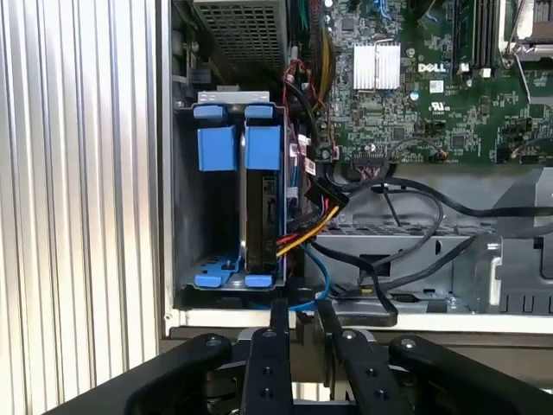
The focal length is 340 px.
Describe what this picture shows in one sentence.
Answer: A black gripper reaches toward the inside of an open computer case, which holds a green circuit board, a drive bay with blue plastic parts, and loose cables, with a ridged metallic surface to the left.
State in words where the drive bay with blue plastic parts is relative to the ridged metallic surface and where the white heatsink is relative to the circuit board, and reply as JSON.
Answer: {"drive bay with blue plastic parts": "to the right of the ridged metallic surface", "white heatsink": "on the circuit board"}
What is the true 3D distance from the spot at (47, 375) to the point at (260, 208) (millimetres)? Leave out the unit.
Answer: 369
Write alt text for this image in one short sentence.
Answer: Black gripper at the edge of an open computer case with its internal parts exposed.
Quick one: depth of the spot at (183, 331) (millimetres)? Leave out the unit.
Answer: 207
